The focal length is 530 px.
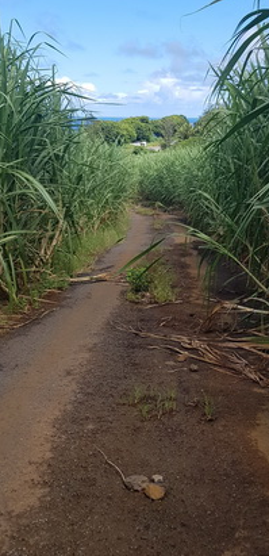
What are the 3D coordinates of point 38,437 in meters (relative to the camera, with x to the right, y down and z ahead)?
(-0.34, 0.56, 1.85)

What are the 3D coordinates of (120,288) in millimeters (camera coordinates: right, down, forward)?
(-102, 86, 4083)

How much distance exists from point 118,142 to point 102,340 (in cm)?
665

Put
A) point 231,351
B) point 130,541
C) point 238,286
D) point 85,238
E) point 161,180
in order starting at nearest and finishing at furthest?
point 130,541, point 231,351, point 238,286, point 85,238, point 161,180

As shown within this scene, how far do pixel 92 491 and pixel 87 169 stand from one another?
14.2ft

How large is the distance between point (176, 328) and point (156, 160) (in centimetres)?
1336

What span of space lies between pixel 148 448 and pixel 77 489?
1.02 feet

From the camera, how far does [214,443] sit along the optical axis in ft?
5.93

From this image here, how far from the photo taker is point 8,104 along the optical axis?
315 centimetres

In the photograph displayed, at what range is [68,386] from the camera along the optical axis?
227 centimetres

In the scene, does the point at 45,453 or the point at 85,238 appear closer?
the point at 45,453

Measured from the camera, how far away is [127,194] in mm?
9497

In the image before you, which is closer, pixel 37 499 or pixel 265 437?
pixel 37 499

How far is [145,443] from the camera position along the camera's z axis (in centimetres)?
181

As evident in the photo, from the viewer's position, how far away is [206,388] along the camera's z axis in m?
2.24

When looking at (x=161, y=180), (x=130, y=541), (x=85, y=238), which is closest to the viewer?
(x=130, y=541)

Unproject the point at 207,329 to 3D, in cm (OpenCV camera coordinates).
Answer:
(41, 29, 297)

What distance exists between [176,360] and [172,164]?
10264 mm

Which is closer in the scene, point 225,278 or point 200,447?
point 200,447

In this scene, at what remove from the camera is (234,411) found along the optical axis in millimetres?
2012

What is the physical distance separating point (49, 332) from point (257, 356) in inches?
46.2

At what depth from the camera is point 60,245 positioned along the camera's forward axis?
172 inches

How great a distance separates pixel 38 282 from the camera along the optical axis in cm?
386
